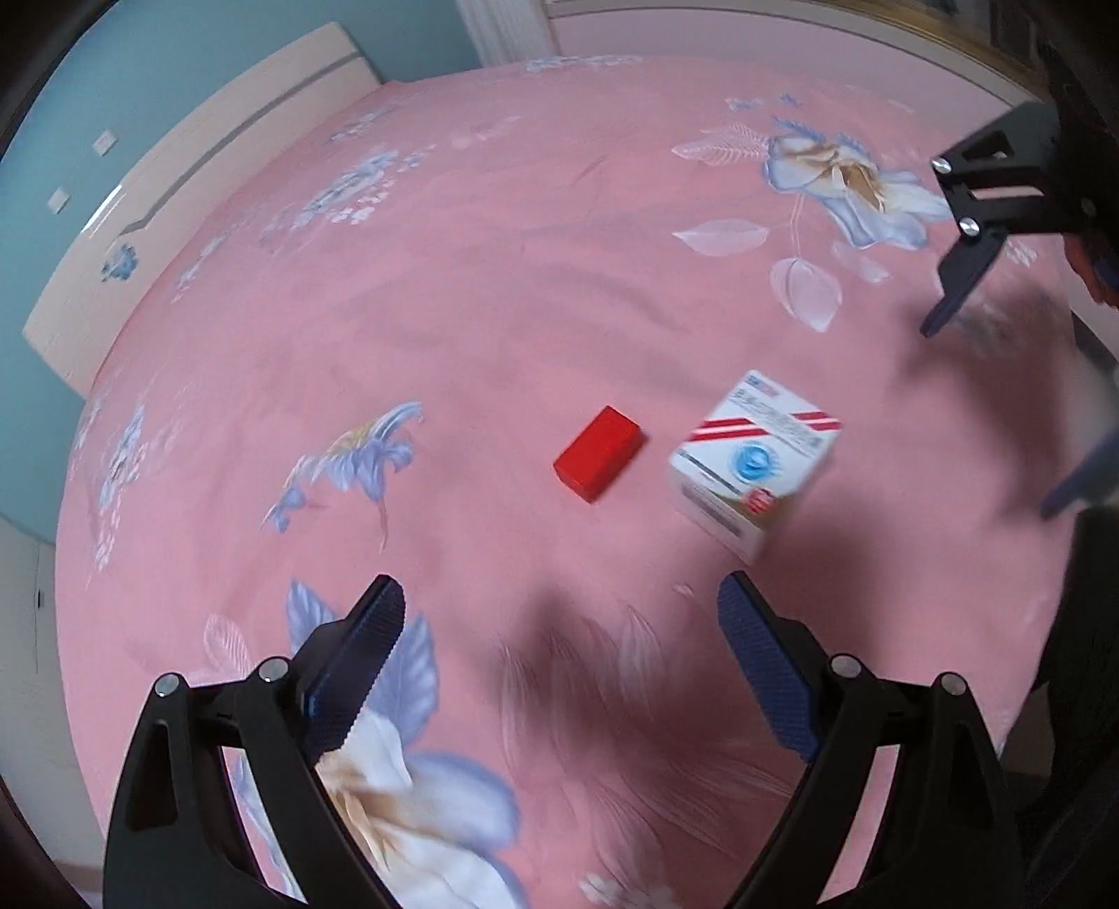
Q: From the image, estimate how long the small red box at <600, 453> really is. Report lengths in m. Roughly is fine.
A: ~0.04 meters
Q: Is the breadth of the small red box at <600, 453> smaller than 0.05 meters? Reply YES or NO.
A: YES
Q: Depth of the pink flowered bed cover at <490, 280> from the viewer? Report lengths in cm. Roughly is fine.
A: ~28 centimeters
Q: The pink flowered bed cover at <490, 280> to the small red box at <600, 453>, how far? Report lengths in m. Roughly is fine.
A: ~0.17 meters
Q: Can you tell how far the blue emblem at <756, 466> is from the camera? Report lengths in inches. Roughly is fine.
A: ~5 inches
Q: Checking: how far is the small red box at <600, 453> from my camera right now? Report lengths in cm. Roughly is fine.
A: ~19 centimeters
